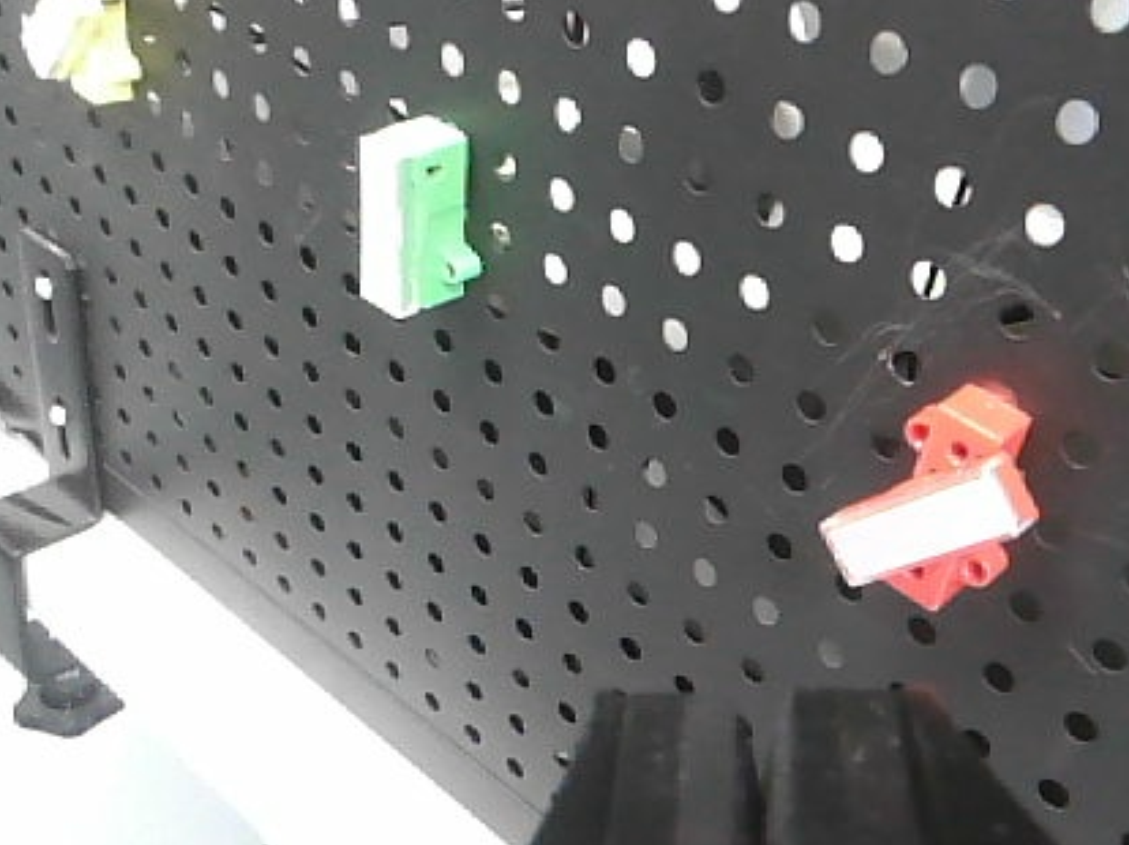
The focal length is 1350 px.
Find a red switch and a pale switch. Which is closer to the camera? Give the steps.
Red switch: pixel (939, 511), depth ≈ 21.5 cm
Pale switch: pixel (88, 28), depth ≈ 32.7 cm
Compare the depths: 21.5 < 32.7
Closer to the camera: red switch
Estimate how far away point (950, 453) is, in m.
0.218
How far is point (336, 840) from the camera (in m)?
0.363
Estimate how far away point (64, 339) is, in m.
0.415
